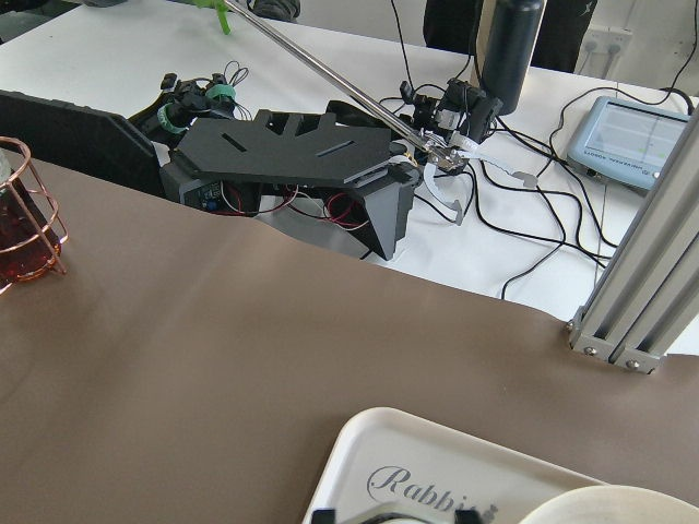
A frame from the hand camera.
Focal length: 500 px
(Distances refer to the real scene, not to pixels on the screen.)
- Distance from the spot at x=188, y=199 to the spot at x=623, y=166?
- Approx. 589 millimeters.
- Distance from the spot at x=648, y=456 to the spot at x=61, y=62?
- Approx. 1143 millimeters.
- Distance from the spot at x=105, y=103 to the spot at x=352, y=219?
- Approx. 557 millimeters.
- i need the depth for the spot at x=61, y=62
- Approx. 997 millimeters.
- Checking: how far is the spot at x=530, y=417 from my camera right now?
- Approx. 382 millimeters.
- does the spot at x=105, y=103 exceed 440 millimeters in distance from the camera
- Yes.
